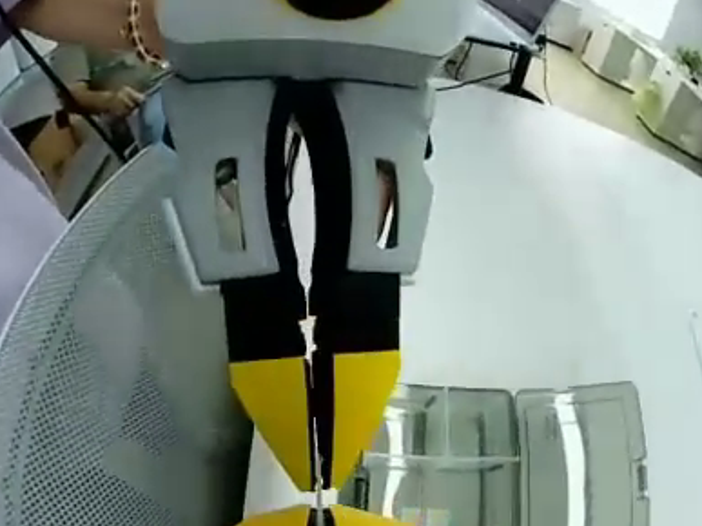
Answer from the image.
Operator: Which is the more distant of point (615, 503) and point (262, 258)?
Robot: Point (615, 503) is further.
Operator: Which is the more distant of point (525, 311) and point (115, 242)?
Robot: Point (525, 311) is further.
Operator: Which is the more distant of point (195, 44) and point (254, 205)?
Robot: Point (254, 205) is further.
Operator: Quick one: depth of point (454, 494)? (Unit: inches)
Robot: 10.0 inches, roughly.
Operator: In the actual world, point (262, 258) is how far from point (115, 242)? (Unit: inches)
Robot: Estimated: 7.2 inches.
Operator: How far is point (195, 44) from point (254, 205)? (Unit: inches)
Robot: It comes to 1.8 inches.
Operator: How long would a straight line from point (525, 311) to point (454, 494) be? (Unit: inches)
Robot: approx 8.0 inches
